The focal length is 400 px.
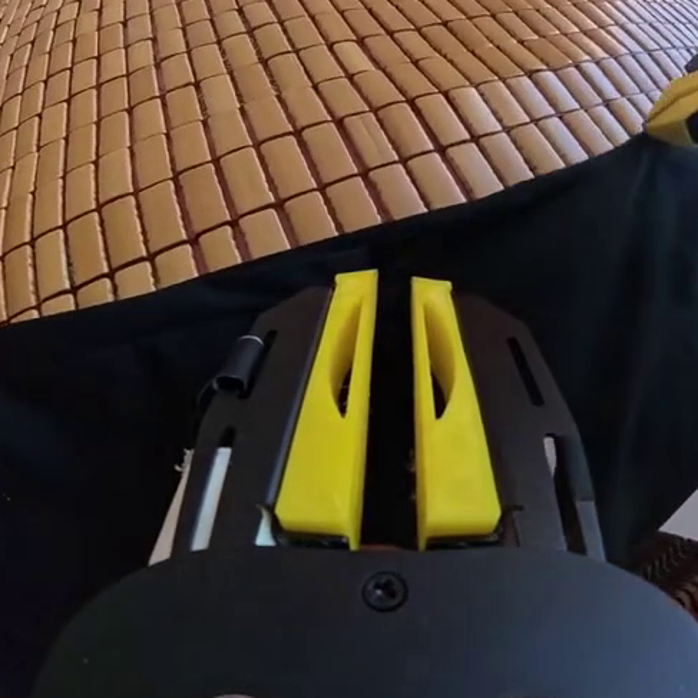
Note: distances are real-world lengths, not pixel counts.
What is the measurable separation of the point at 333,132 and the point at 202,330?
12.4 centimetres

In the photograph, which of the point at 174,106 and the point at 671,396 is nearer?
the point at 671,396

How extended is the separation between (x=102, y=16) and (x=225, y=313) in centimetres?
30.8

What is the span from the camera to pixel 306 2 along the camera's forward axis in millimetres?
229

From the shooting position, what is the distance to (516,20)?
0.740 ft

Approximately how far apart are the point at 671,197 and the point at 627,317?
0.097 metres

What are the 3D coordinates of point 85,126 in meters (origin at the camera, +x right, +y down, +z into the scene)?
(-0.176, -0.132, 0.204)

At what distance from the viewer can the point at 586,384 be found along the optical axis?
167 mm

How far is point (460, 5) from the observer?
0.231 metres

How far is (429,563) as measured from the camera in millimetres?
55

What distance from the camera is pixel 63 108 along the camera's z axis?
0.684ft

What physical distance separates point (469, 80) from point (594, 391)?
0.199 m

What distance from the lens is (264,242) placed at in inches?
7.29

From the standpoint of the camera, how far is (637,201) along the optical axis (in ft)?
0.600

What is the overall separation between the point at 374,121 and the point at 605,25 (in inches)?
10.02

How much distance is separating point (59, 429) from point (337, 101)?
0.223 meters

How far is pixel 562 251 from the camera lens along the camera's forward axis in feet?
0.580

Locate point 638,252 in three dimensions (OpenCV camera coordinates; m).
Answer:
(0.155, -0.047, 0.176)

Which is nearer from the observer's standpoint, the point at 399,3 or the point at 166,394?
the point at 166,394

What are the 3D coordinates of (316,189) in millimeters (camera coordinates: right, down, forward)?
(-18, -79, 192)
